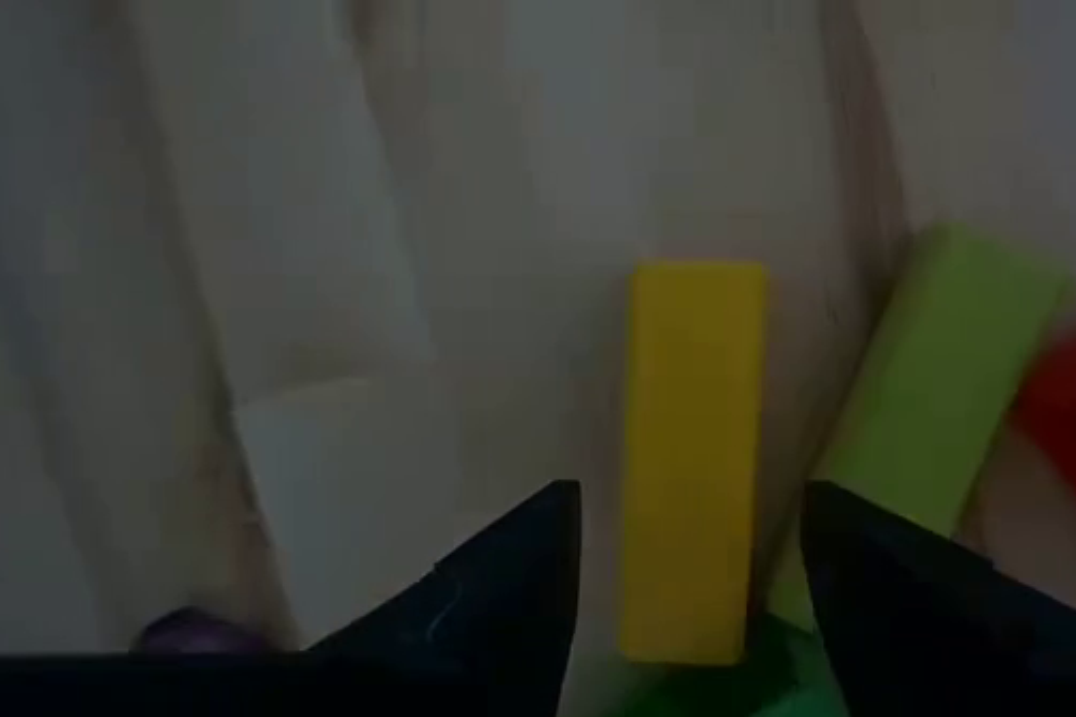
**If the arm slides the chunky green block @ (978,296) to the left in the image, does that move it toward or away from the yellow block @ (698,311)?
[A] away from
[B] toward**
[B]

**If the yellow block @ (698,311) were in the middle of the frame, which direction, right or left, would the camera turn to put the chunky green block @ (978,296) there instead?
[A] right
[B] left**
[A]

